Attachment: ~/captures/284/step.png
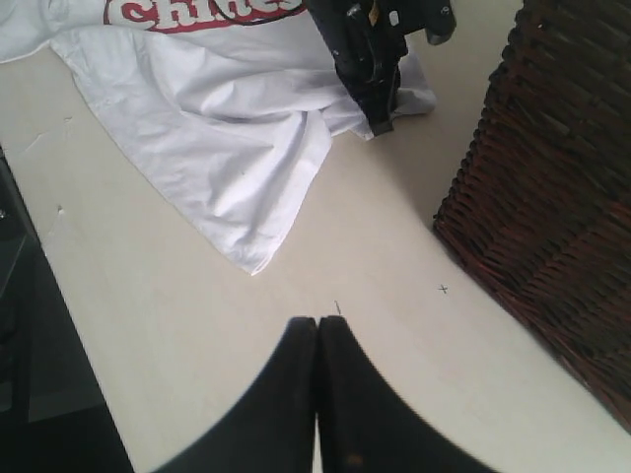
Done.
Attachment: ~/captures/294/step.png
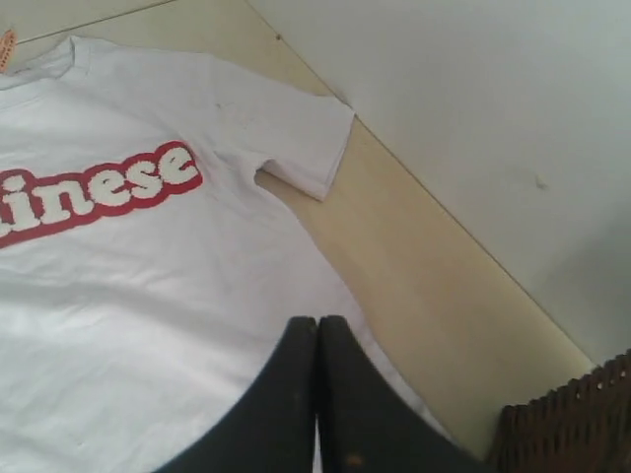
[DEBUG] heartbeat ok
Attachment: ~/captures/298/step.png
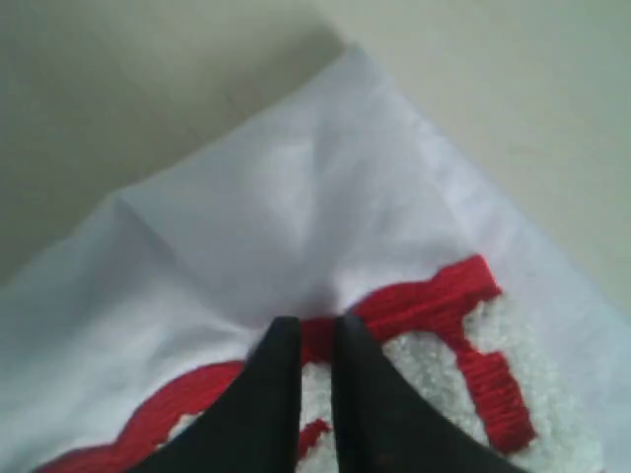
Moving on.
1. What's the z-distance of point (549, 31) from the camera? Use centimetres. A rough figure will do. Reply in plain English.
Point (549, 31) sits about 16 centimetres away.
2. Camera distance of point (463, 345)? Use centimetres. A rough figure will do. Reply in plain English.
It's roughly 14 centimetres from the lens.
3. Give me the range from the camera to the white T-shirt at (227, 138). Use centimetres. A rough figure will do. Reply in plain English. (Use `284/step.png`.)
It's 54 centimetres away.
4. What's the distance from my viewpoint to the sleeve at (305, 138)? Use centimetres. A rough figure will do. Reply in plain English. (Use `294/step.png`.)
58 centimetres, roughly.
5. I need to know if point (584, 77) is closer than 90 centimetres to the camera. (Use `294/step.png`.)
yes
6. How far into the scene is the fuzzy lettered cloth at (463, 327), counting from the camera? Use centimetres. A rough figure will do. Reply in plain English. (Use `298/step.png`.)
Around 14 centimetres.
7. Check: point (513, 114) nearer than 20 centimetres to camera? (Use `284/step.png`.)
no
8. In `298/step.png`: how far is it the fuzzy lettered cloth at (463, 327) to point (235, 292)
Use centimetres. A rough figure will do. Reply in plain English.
~7 centimetres
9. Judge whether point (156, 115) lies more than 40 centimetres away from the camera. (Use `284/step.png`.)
yes
